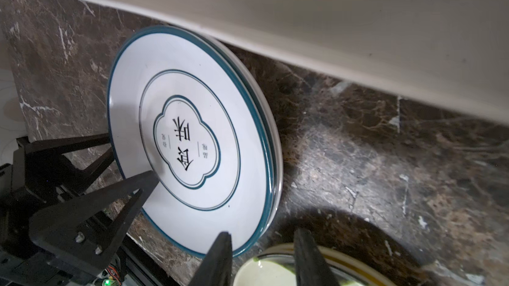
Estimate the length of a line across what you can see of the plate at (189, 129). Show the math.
Real size ≈ 17.2 cm
Edge pixels: (137, 32), (247, 249)
Size in the image = sqrt((247 - 137)^2 + (249 - 32)^2) = 243 px
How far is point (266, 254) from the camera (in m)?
0.150
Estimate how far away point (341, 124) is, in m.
0.129
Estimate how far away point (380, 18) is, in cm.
10.5
